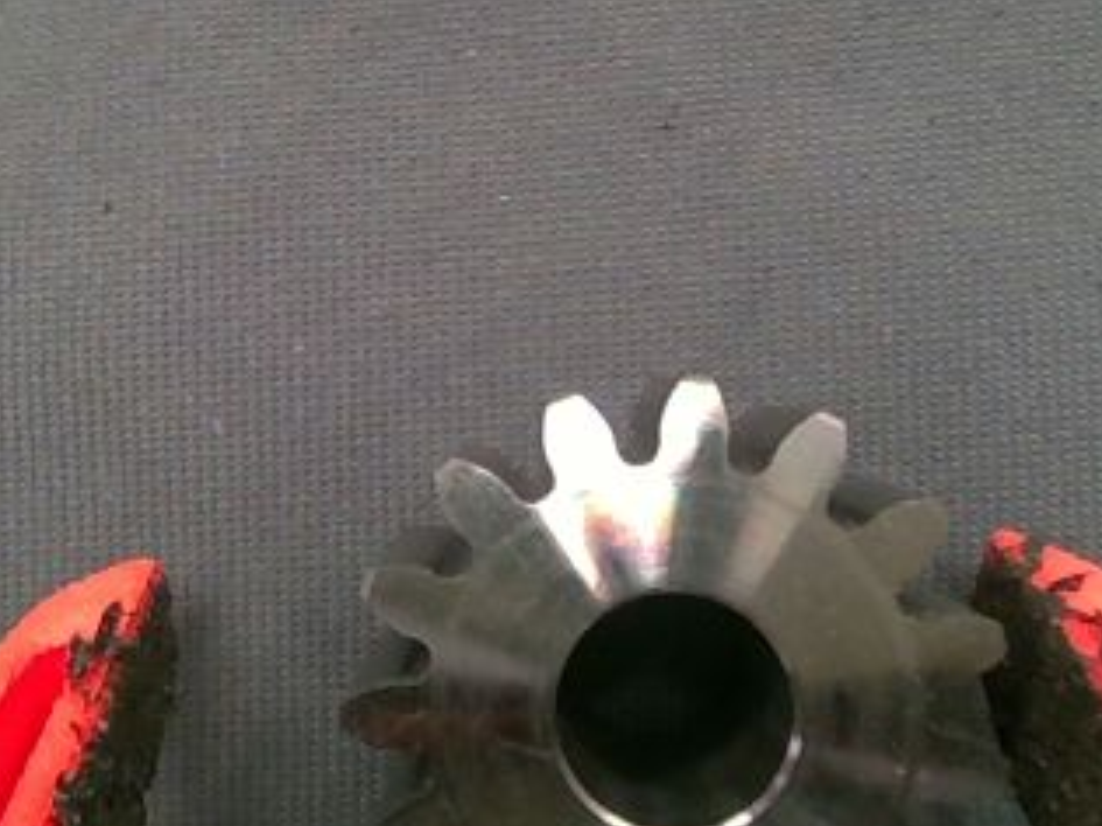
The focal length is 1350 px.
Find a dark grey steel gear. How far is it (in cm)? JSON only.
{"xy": [666, 719], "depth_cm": 9.2}
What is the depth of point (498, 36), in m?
0.111
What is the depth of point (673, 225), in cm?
10.9
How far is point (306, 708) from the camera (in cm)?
10.5
